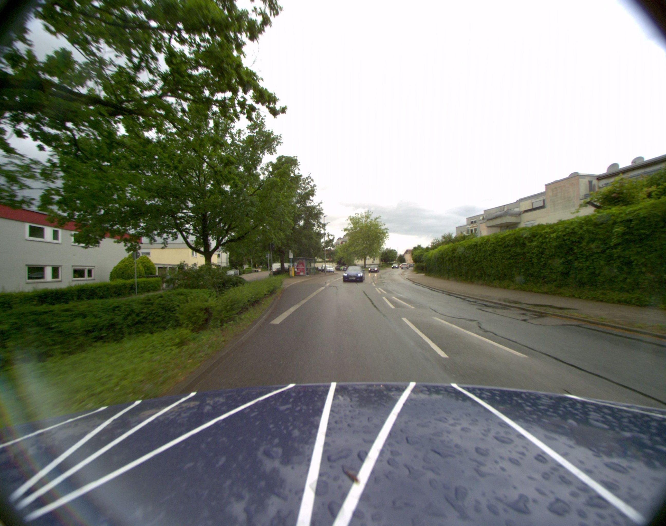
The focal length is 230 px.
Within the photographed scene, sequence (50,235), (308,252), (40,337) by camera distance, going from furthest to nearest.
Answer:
(308,252)
(50,235)
(40,337)

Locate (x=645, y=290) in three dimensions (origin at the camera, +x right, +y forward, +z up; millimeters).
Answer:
(9327, 7022, -743)

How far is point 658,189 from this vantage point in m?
11.9

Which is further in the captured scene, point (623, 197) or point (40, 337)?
point (623, 197)

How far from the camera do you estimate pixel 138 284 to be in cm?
1729

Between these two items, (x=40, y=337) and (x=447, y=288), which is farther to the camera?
(x=447, y=288)

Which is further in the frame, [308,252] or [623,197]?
[308,252]

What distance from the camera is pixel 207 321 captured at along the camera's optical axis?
4.50 meters

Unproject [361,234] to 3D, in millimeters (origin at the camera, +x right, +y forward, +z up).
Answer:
(7982, 69007, 9246)

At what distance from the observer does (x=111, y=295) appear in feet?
48.5

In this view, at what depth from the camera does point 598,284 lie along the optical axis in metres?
8.57

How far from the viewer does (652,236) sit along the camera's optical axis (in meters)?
6.81

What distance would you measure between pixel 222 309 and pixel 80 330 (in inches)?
91.9

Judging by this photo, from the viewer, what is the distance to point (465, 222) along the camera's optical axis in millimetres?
63404

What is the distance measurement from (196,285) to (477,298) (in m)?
11.4

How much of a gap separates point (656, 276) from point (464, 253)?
10195 mm

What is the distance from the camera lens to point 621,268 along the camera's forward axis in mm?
7726

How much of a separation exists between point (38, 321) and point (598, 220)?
50.8ft

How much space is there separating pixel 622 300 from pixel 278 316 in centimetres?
1110

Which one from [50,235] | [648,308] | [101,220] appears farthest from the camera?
[50,235]

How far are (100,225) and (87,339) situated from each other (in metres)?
7.73

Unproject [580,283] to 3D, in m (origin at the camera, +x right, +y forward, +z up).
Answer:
(9.74, 9.27, -0.70)

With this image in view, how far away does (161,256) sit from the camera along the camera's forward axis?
37.9 metres
